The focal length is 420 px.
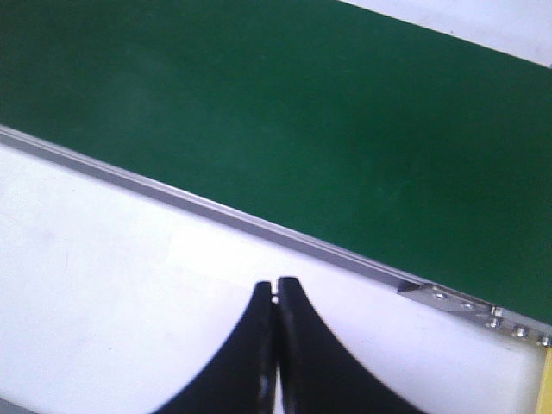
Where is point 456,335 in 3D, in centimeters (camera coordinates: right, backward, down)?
(12.3, -28.9, 9.4)

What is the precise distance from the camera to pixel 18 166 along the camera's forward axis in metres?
0.314

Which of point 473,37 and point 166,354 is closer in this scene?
point 166,354

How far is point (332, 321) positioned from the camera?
29.1 centimetres

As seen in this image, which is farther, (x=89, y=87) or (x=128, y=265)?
(x=128, y=265)

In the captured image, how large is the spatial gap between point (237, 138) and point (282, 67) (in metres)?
0.052

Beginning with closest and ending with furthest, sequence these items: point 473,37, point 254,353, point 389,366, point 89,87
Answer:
point 254,353, point 89,87, point 389,366, point 473,37

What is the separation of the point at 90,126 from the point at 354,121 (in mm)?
153

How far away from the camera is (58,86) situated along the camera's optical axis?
0.252m

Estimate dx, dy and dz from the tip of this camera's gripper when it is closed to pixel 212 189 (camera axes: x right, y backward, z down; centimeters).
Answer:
(-3.7, -12.2, -3.6)

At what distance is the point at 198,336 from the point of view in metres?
0.287

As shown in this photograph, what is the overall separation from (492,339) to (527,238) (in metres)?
0.092

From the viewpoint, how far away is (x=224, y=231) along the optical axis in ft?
0.999

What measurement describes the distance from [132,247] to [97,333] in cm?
6.0

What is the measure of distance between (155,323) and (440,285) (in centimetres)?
18.3

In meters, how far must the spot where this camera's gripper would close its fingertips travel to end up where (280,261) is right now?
0.184

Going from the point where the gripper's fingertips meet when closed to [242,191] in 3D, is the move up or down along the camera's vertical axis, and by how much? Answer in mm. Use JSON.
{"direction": "up", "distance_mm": 35}

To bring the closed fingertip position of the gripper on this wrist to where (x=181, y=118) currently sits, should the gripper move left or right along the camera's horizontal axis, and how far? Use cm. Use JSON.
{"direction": "left", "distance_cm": 5.6}

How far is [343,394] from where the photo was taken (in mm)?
64

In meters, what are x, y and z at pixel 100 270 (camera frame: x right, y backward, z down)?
(-0.120, -0.297, 0.051)

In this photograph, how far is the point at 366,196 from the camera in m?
0.238

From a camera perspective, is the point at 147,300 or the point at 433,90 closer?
the point at 433,90

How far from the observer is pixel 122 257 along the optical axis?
0.299m

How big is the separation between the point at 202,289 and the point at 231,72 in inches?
5.74

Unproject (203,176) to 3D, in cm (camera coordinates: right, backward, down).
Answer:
(-3.9, -24.0, -1.2)

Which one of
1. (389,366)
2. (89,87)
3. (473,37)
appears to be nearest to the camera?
(89,87)

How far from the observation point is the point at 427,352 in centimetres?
28.6
